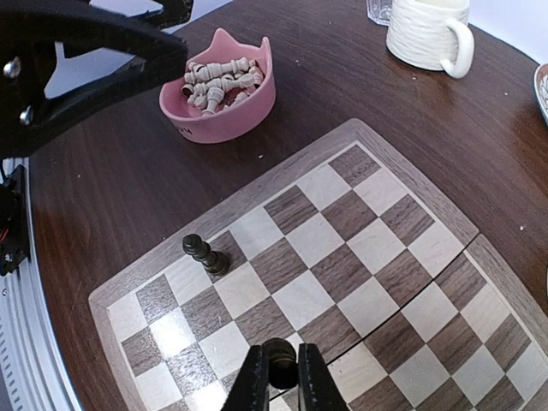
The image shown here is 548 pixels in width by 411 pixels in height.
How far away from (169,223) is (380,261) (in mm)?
185

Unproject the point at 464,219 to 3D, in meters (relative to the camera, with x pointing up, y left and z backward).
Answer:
(-0.012, -0.136, -0.183)

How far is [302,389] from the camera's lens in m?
0.066

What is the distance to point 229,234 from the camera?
0.212 m

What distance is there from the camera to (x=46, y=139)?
0.084 m

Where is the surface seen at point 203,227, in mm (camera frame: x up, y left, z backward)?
(-19, 58, -219)

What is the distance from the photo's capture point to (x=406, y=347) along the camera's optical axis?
0.503 ft

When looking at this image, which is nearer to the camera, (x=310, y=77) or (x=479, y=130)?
(x=479, y=130)

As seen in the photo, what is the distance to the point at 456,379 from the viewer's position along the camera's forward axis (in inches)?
5.34

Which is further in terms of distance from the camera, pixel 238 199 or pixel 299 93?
pixel 299 93

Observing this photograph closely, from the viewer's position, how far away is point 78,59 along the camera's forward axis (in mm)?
389

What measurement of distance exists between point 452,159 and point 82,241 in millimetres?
386

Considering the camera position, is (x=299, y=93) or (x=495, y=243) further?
(x=299, y=93)

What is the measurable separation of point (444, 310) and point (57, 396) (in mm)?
352

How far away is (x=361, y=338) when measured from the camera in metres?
0.162

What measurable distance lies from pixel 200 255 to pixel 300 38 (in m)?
0.332

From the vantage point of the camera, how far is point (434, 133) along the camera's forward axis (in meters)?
0.252

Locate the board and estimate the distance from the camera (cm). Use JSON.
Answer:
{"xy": [342, 215], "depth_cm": 20.3}
